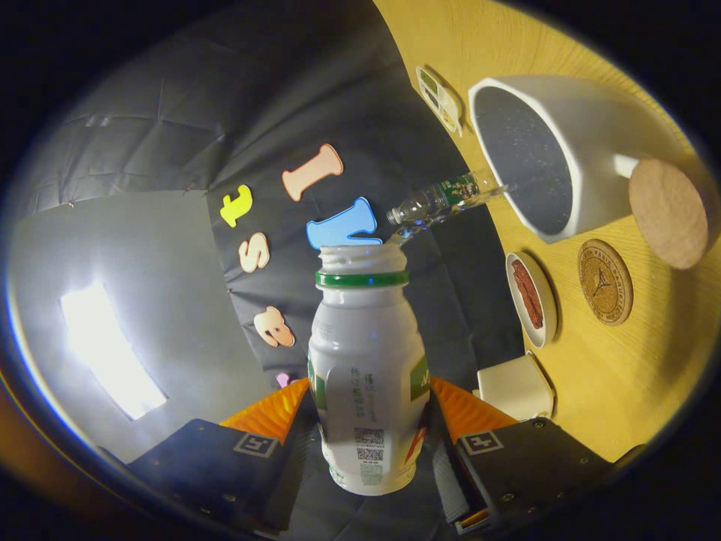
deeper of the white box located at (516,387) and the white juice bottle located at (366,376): white box
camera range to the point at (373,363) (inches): 3.4
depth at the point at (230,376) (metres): 1.263
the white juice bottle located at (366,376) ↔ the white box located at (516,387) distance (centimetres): 44.0
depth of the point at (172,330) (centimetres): 117.5
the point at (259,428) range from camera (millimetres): 71
